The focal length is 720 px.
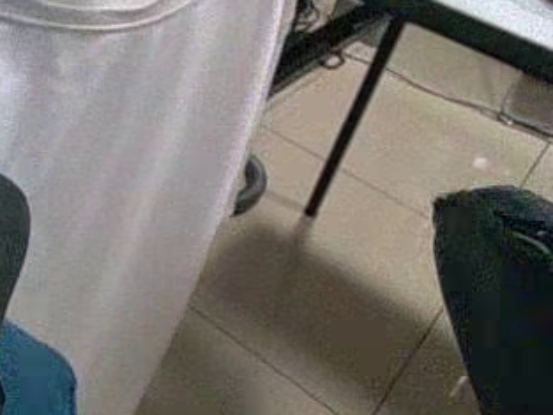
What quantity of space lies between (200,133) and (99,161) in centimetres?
5.9

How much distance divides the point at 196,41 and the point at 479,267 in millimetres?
313

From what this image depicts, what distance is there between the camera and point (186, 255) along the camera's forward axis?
0.439 metres

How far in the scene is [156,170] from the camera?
0.406 metres

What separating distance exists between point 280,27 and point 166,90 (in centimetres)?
7.1

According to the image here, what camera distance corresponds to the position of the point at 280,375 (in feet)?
3.474

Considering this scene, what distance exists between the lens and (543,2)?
0.675m

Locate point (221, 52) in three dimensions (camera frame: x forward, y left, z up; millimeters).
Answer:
(388, 30, 85)

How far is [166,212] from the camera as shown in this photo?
1.382 ft

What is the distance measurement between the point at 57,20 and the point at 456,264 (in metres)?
0.304

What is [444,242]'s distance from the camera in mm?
103

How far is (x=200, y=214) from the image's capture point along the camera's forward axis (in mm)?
429

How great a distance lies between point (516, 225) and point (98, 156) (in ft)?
1.084

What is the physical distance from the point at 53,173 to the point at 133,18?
96 mm

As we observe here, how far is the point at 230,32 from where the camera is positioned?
0.385 meters

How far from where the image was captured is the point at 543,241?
0.083 m

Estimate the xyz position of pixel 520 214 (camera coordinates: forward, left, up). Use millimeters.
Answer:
(88, -28, -1)

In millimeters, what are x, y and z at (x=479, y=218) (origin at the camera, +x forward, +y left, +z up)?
(93, -24, -1)
